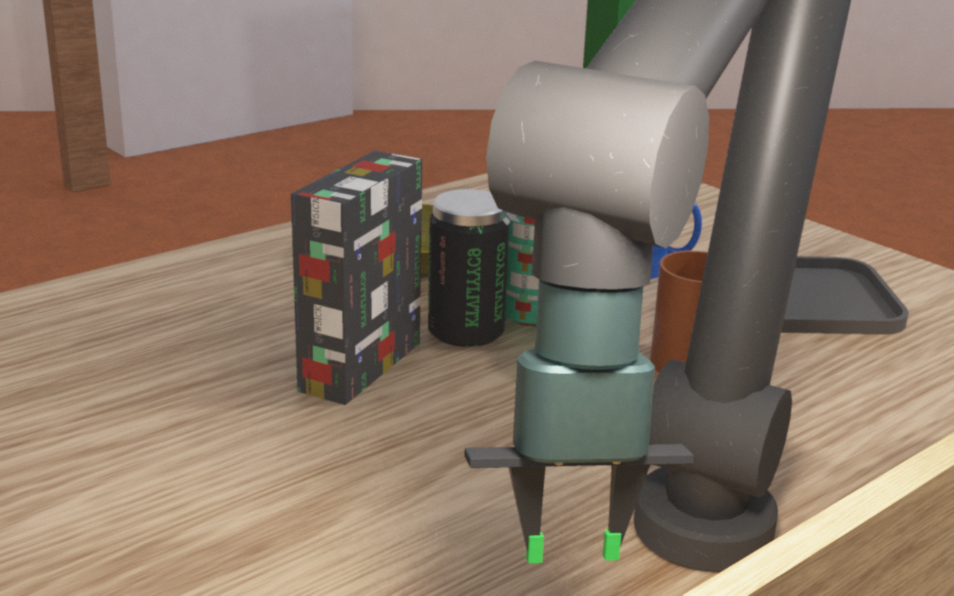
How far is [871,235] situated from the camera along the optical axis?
3449mm

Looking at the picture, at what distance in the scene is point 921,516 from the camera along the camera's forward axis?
2.342 feet

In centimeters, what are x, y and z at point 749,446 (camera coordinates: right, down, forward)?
(20.5, 11.2, 90.5)

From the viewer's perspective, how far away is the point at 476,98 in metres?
4.49

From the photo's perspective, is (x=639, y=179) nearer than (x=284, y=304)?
Yes

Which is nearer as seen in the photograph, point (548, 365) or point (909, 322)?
point (548, 365)

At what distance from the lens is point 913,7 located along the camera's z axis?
455.8 cm

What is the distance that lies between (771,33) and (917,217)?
115.44 inches

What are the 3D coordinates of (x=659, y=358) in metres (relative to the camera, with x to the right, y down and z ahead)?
(0.190, 0.063, 1.251)

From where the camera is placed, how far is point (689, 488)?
955 mm

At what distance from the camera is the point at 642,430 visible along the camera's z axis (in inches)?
26.93

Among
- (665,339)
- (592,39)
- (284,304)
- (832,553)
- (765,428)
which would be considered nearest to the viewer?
(832,553)

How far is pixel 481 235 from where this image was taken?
123.9cm

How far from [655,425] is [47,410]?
58.7 cm

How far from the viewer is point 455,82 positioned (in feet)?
14.61

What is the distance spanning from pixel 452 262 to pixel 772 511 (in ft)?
1.44

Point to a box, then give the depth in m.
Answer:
(356, 273), 1.137 m

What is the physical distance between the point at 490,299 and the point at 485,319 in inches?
0.91
